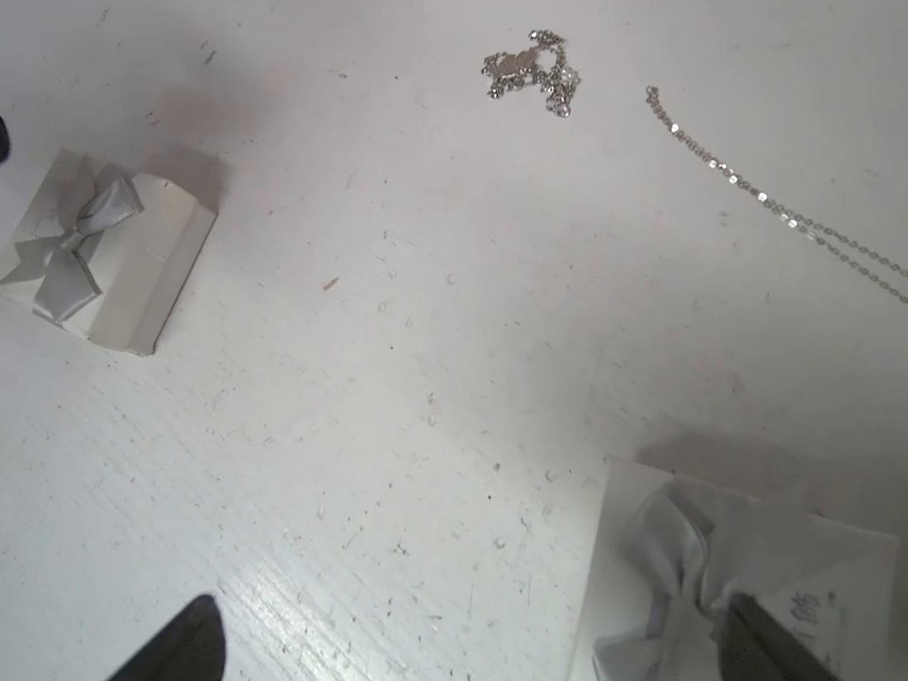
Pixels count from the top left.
How far does the TCP still need to travel forward to reach the level of the bowed box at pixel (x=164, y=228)?
=> The remaining forward travel before the fingers are even with the bowed box is 18.9 cm.
What's the sideways correction so the jaws line up with the bowed box?
=> The sideways correction needed to align the end effector with the bowed box is 14.9 cm left.
